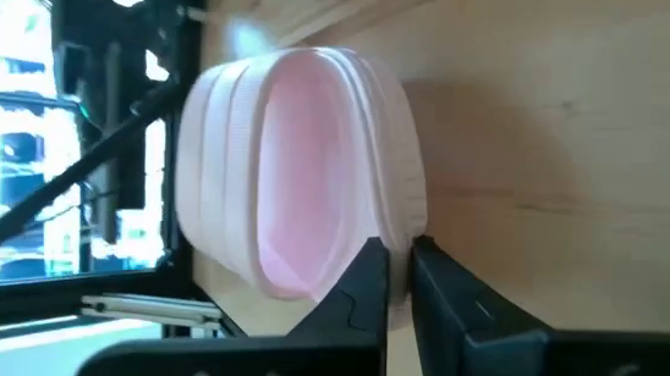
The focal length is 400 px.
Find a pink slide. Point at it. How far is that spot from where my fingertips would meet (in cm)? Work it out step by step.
Where the fingertips would meet: pixel (403, 256), depth ≈ 10.9 cm
Pink slide: pixel (301, 176), depth ≈ 13.8 cm
Ahead = object depth − fingertip depth = 13.8 − 10.9 = 2.9 cm
Right of the fingertips ≈ -3.3 cm
Down from the fingertips ≈ -2.3 cm
Straight-line distance = √(ahead² + right² + down²) = √(2.9² + (-3.3)² + (-2.3)²) = 5.0 cm
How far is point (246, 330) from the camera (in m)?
0.34
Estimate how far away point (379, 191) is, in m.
0.11
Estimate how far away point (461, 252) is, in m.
0.15
